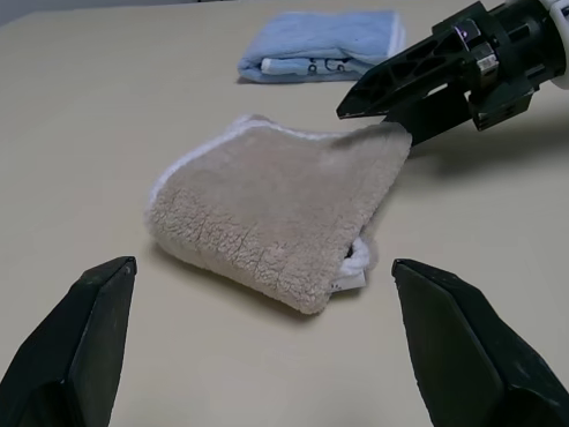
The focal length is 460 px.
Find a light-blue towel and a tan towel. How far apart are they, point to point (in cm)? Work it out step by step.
Light-blue towel: pixel (305, 46), depth ≈ 45.4 cm
Tan towel: pixel (269, 207), depth ≈ 25.6 cm
Gap across the image ≈ 17.9 cm
Depth gap = 45.4 - 25.6 = 19.8 cm
Distance = sqrt(gap across the image^2 + depth gap^2) = sqrt(17.9^2 + 19.8^2) = 26.7 cm
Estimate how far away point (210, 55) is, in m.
0.594
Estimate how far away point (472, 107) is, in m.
0.273
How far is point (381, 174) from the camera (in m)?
0.267
